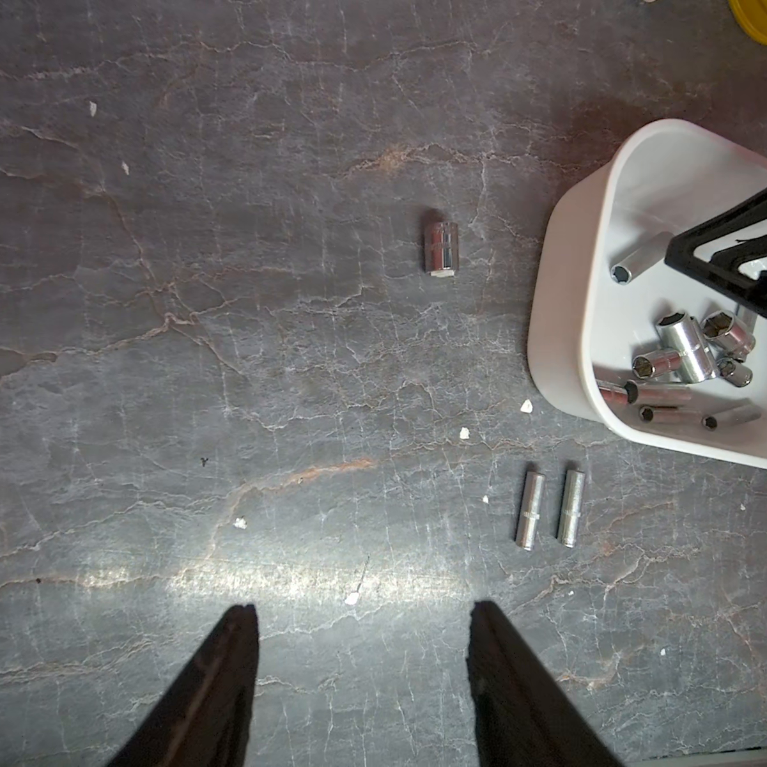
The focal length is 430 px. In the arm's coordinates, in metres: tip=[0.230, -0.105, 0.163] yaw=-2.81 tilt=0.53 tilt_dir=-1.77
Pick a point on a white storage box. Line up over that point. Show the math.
White storage box: at (550, 317)
Going straight down, the gripper lands at: (284, 472)
Error right in the image ~ 0.153 m
Error up in the image ~ 0.082 m
Image right, in the arm's axes = (cos(yaw), sin(yaw)) = (cos(-2.81), sin(-2.81)) = (-0.946, -0.326)
Image up, in the arm's axes = (-sin(yaw), cos(yaw)) = (0.326, -0.946)
Move = error right * image right + error up * image up = 0.153 * (-0.946, -0.326) + 0.082 * (0.326, -0.946) = (-0.118, -0.127) m
Target = tip + move = (0.230, -0.105) + (-0.118, -0.127) = (0.112, -0.232) m
Distance to move = sqrt((-0.118)**2 + (-0.127)**2) = 0.173 m
Lined up before the move (within 0.02 m)? 0.173 >= 0.02, so no
